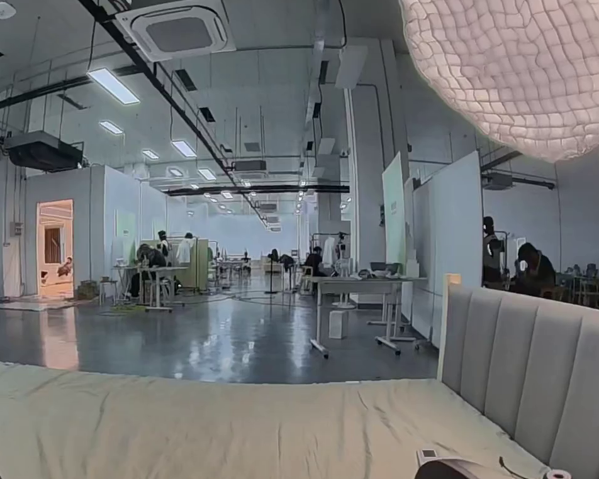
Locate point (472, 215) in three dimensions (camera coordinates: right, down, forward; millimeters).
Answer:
(1435, -229, 2799)

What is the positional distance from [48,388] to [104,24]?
12.941 feet

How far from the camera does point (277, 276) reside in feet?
24.31

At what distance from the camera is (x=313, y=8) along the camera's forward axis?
17.689 feet

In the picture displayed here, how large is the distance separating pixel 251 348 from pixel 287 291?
3840 millimetres

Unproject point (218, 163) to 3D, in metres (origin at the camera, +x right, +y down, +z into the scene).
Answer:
(-1.751, -1.719, 7.751)

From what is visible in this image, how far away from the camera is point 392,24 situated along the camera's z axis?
581.6 centimetres

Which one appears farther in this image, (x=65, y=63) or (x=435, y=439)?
(x=65, y=63)

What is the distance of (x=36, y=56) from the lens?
5040mm

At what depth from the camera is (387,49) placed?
254.63 inches

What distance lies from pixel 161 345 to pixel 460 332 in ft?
10.39

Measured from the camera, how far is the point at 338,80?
17.150 feet

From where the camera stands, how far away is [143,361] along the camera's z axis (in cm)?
284.6

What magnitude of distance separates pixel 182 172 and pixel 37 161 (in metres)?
3.24

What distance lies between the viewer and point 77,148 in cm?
656.4

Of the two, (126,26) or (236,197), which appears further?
(236,197)

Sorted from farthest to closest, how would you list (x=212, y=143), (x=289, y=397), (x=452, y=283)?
(x=212, y=143) > (x=452, y=283) > (x=289, y=397)

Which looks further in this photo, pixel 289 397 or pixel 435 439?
pixel 289 397

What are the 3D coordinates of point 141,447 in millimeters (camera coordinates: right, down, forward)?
(-338, 467, 648)

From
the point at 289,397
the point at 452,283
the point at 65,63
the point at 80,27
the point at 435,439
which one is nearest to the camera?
the point at 435,439

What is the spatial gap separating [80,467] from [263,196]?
7.35m

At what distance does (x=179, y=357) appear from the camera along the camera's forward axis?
10.013 feet

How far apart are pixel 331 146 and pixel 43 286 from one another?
275.03 inches
